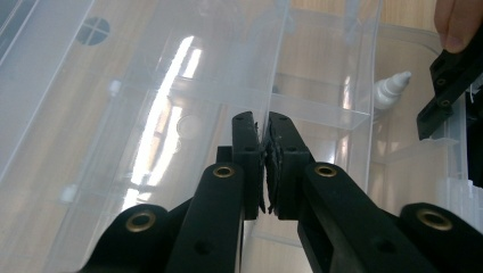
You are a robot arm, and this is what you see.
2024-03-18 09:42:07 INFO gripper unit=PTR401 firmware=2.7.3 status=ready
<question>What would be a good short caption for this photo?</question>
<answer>Black gripper over a clear plastic organizer</answer>
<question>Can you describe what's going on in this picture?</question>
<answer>Black gripper jaws reach over a clear plastic container with divided compartments, resting on a wooden-looking surface. A small white bottle with a pointed tip lies in one part of it. Part of a hand and another black piece of equipment show at the right edge.</answer>
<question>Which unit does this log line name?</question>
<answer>The log line names unit PTR401.</answer>
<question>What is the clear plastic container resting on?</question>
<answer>A wooden-looking surface</answer>
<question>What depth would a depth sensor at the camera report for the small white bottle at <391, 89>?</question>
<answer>24.4 cm.</answer>
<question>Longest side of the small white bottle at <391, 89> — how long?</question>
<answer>4.6 cm.</answer>
